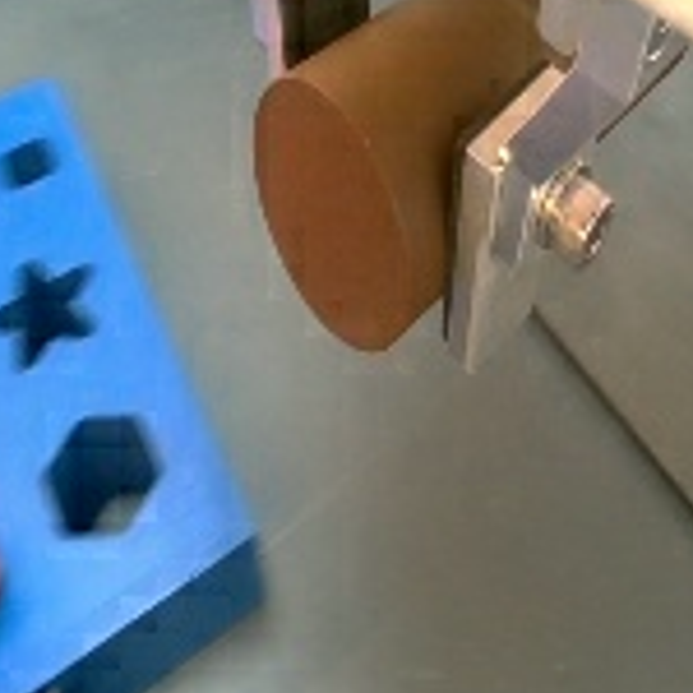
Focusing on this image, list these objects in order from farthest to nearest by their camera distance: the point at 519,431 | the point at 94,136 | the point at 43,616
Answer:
the point at 94,136
the point at 519,431
the point at 43,616

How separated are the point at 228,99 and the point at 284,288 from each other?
12.1 centimetres

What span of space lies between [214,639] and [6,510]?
0.089 meters

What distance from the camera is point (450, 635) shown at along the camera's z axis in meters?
0.299

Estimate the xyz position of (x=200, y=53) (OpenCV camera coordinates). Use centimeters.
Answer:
(-9.3, -14.2, 47.0)

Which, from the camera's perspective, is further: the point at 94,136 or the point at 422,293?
the point at 94,136

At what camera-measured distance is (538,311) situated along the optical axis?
370 mm

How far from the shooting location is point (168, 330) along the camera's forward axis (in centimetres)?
36.9

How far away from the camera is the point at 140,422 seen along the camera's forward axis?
286 mm

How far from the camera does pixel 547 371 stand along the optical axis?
36.1 cm

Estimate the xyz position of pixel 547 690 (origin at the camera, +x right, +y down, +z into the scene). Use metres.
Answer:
(0.082, 0.106, 0.289)

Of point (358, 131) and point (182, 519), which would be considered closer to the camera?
point (358, 131)

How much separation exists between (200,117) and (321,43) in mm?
313

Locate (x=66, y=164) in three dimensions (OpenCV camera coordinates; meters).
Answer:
(-0.134, -0.066, 0.350)

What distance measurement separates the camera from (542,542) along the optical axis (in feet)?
1.046

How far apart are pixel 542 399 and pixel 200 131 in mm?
232

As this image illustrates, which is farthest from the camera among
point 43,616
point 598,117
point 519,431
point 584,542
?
point 519,431

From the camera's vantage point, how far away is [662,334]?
330mm

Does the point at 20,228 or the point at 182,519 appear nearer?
the point at 182,519

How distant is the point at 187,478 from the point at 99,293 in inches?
3.22

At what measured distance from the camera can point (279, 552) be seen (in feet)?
1.033

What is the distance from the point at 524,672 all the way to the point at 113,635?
162mm

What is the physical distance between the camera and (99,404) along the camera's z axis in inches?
11.37
